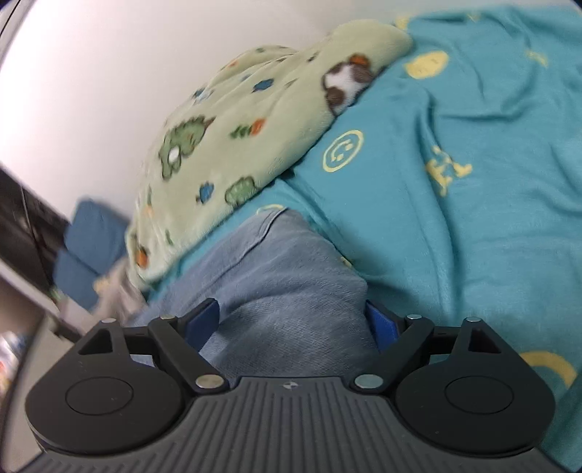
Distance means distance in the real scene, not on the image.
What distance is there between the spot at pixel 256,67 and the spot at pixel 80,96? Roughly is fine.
853 millimetres
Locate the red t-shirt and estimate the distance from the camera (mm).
This image doesn't seem to have a red t-shirt in it.
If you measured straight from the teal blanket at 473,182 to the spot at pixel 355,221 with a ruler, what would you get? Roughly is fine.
121 millimetres
